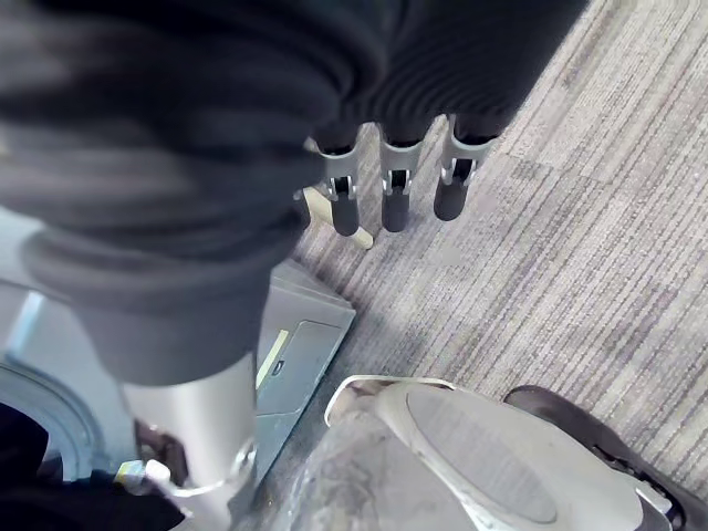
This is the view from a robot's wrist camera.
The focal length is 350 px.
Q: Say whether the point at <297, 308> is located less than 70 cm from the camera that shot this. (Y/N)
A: Y
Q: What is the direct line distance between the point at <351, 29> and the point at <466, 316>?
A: The distance is about 428 mm.
